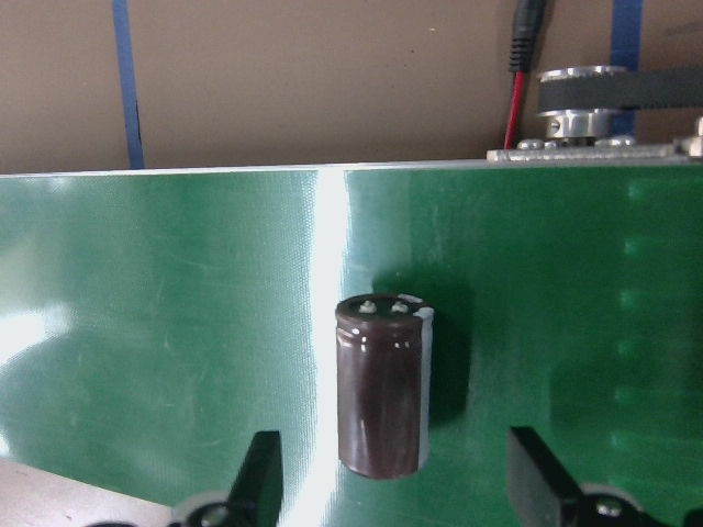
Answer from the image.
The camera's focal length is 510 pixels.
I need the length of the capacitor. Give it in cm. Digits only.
5.9
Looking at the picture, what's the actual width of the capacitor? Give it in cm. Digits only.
2.9
